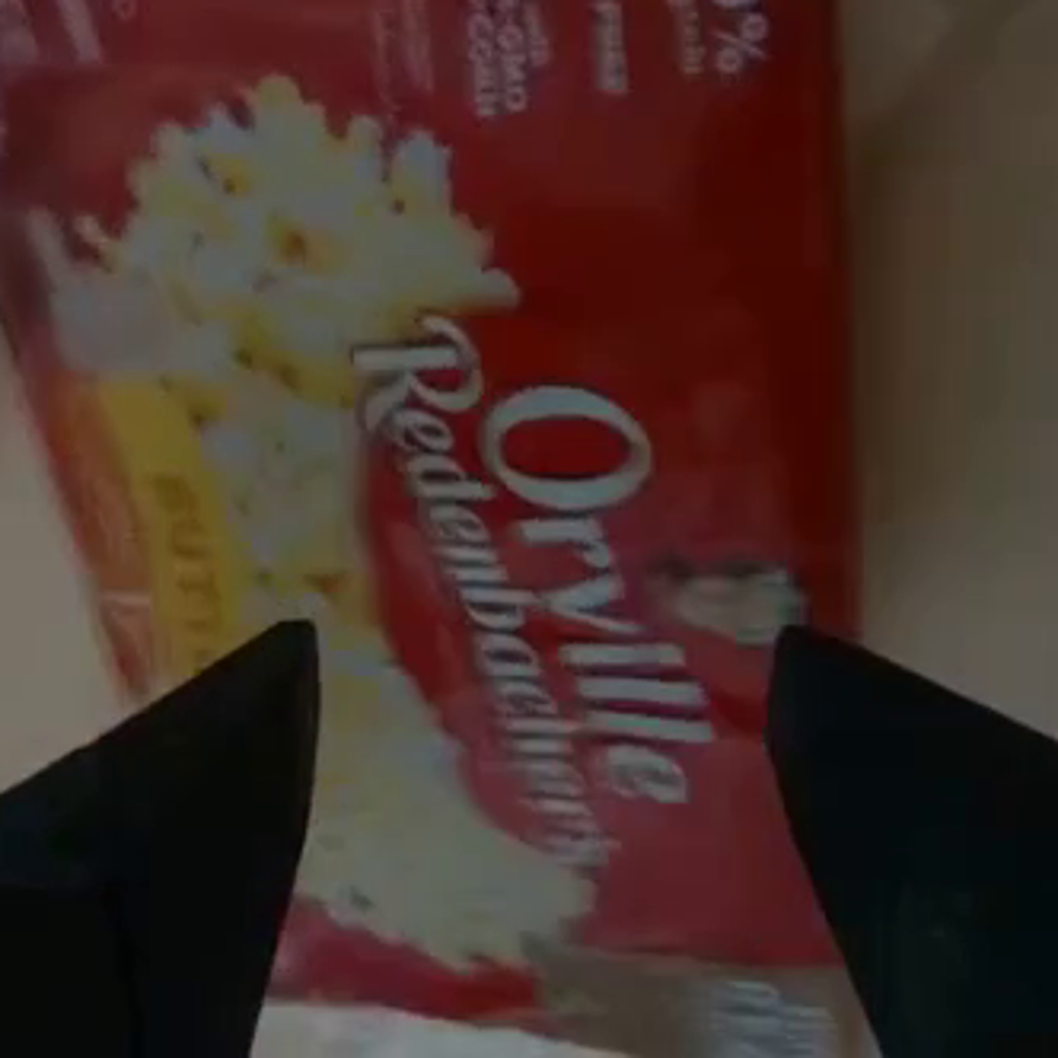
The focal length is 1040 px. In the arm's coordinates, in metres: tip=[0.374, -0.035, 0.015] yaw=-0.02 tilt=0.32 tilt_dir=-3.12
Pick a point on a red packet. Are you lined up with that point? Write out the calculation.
Red packet: at (457, 419)
Where the gripper would land: (603, 580)
Error right in the picture ≈ -0.017 m
Error up in the picture ≈ 0.021 m
Picture right, in the arm's axes = (cos(yaw), sin(yaw)) = (cos(-0.02), sin(-0.02)) = (1.000, -0.020)
Picture up, in the arm's axes = (-sin(yaw), cos(yaw)) = (0.020, 1.000)
Move = error right × picture right + error up × picture up = -0.017 × (1.000, -0.020) + 0.021 × (0.020, 1.000) = (-0.017, 0.021) m
Target = tip + move = (0.374, -0.035) + (-0.017, 0.021) = (0.357, -0.014) m
Length of the move = √((-0.017)² + 0.021²) = 0.027 m
Lined up (within 0.02 m)? 0.027 ≥ 0.02, so no
